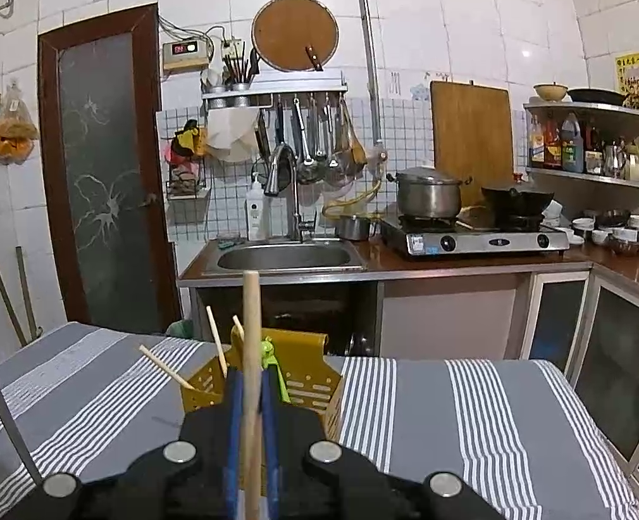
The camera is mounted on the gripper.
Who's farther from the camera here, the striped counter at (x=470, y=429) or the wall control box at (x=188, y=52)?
the wall control box
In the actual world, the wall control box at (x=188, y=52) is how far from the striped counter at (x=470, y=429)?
5.4 ft
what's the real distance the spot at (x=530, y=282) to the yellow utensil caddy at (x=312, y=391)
3.8 ft
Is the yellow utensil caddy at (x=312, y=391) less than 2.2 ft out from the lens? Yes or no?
yes
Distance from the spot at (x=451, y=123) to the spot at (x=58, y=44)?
6.2 ft
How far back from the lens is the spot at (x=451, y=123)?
5.4 ft
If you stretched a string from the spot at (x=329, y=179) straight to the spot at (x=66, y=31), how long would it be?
4.8 ft
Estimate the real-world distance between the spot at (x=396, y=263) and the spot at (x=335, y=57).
3.1 ft
